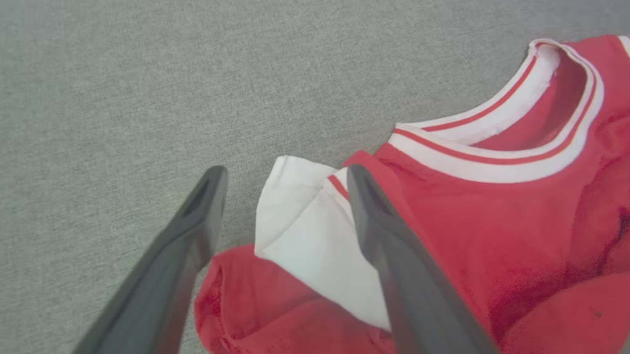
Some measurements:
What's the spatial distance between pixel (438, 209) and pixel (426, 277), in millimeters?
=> 118 millimeters
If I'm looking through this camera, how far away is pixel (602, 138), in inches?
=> 7.6 inches
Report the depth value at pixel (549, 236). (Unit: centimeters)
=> 17.2 centimeters
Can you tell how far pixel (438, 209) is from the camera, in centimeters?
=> 17.6 centimeters
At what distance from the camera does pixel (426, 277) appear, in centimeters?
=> 6.8 centimeters
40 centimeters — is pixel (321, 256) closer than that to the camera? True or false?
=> true
